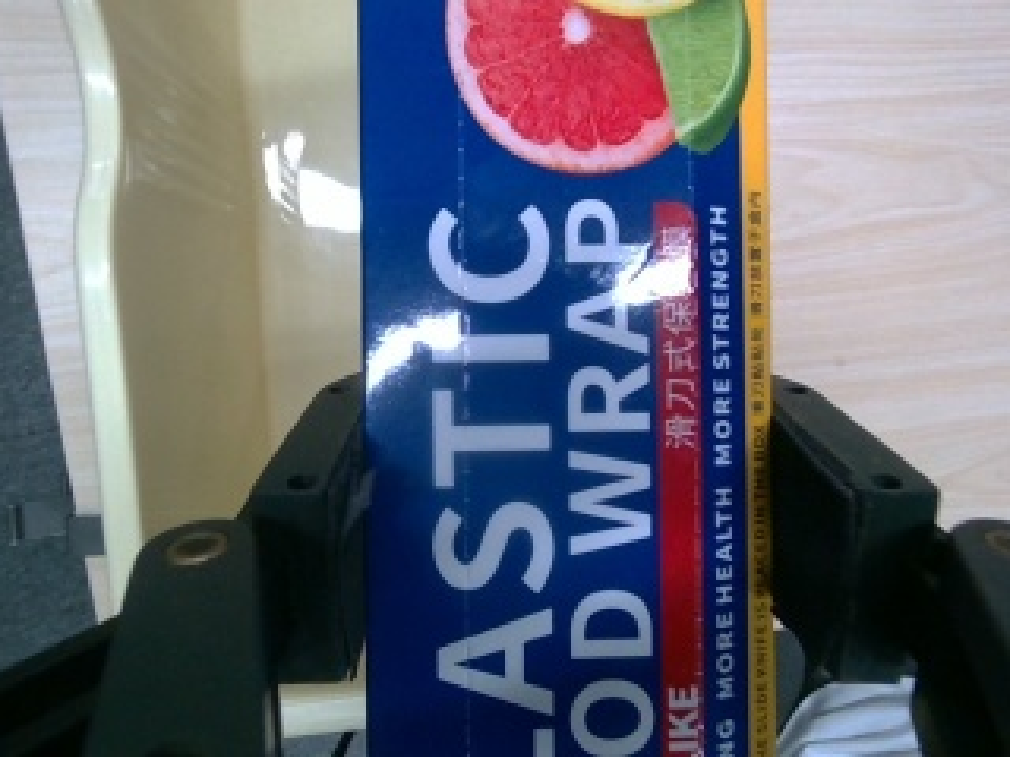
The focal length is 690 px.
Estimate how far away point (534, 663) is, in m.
0.083
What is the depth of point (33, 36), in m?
0.304
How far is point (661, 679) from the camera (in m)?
0.084
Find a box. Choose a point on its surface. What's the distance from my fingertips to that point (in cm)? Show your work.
Where the fingertips would meet: pixel (551, 424), depth ≈ 11.4 cm
Box: pixel (569, 320), depth ≈ 8.4 cm
Forward = object depth − fingertip depth = 8.4 − 11.4 = -3.0 cm
Right of the fingertips ≈ 0.0 cm
Down from the fingertips ≈ -1.5 cm
Straight-line distance = √(forward² + right² + down²) = √((-3.0)² + 0.0² + (-1.5)²) = 3.4 cm
